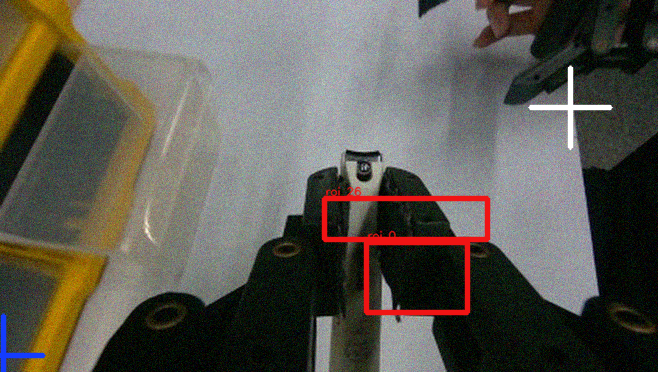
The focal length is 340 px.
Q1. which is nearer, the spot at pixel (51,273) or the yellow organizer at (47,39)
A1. yellow organizer at (47,39)

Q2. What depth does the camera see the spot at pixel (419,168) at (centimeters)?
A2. 28.1

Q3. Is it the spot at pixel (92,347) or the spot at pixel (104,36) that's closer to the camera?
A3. spot at pixel (92,347)

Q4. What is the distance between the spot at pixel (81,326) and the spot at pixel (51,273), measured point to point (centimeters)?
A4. 4.7

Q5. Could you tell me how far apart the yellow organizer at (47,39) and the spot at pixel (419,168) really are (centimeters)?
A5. 26.2

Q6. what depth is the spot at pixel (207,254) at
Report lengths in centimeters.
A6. 25.6

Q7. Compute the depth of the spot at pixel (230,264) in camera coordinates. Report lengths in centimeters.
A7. 25.3

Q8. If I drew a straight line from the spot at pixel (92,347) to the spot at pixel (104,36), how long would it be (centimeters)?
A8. 29.2

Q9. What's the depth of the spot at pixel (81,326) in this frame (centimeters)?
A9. 23.7

